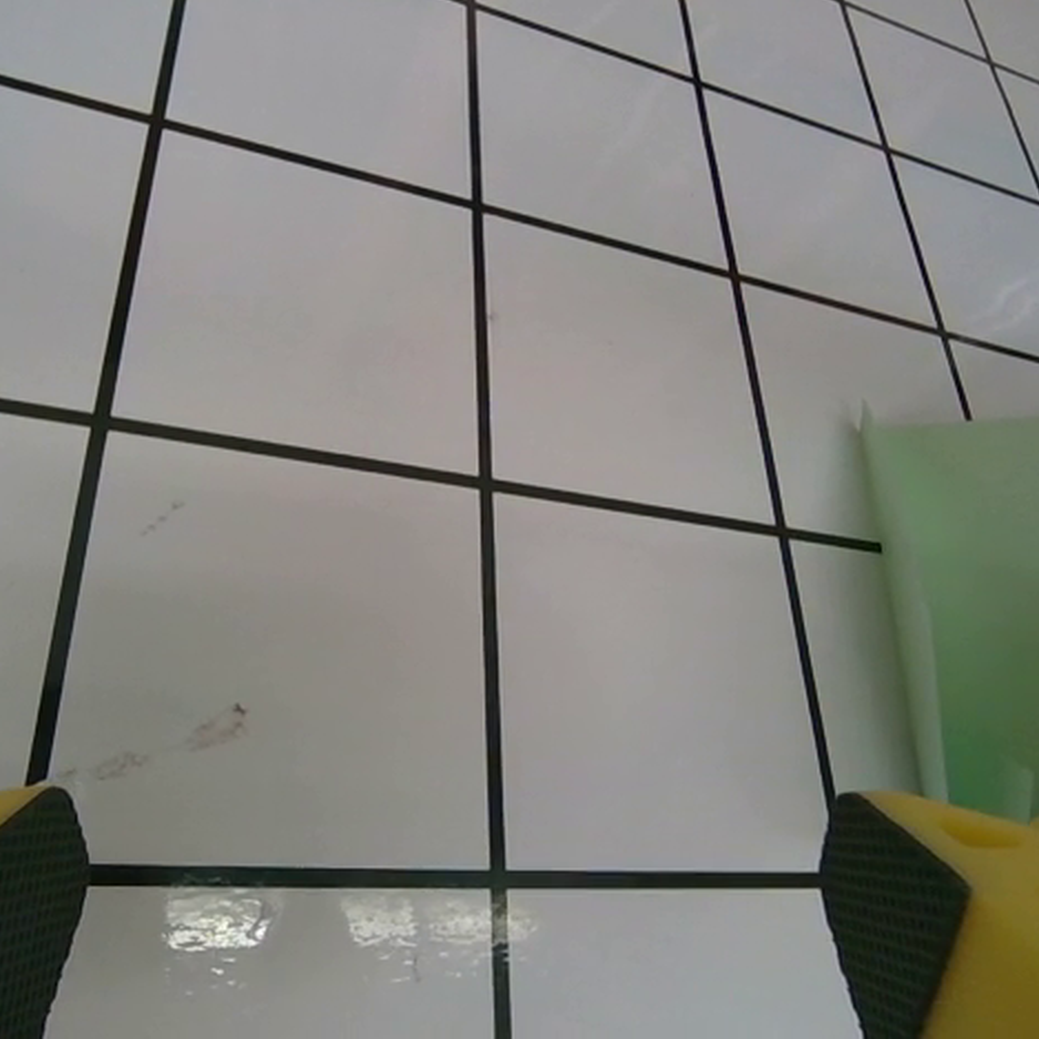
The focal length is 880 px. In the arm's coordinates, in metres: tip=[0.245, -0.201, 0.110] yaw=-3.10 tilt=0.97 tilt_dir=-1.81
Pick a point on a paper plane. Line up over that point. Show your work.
Paper plane: at (989, 585)
Going straight down, the gripper lands at: (261, 883)
Offset right in the image ≈ 0.236 m
Offset up in the image ≈ 0.097 m
Image right, in the arm's axes = (cos(yaw), sin(yaw)) = (cos(-3.10), sin(-3.10)) = (-0.999, -0.042)
Image up, in the arm's axes = (-sin(yaw), cos(yaw)) = (0.042, -0.999)
Move = offset right * image right + offset up * image up = 0.236 * (-0.999, -0.042) + 0.097 * (0.042, -0.999) = (-0.232, -0.107) m
Target = tip + move = (0.245, -0.201) + (-0.232, -0.107) = (0.013, -0.308) m
Distance to move = sqrt((-0.232)^2 + (-0.107)^2) = 0.255 m
Lined up before the move (within 0.02 m)? 0.255 >= 0.02, so no
